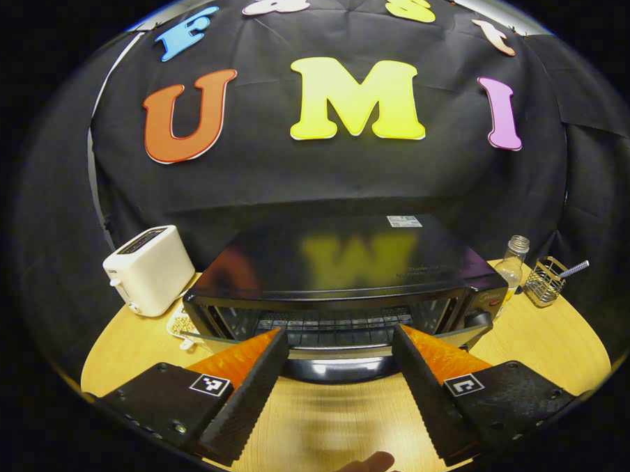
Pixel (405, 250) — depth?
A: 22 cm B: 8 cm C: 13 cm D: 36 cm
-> A: 22 cm
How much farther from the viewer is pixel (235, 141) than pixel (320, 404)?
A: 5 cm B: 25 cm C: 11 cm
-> B: 25 cm
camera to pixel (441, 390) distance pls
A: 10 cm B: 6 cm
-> B: 6 cm
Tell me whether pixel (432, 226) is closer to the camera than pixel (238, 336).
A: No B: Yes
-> A: No
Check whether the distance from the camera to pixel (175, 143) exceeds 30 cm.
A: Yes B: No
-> A: Yes
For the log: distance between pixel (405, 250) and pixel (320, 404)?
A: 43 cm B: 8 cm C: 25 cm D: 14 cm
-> C: 25 cm
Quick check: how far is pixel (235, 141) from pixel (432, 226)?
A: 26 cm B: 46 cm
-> B: 46 cm
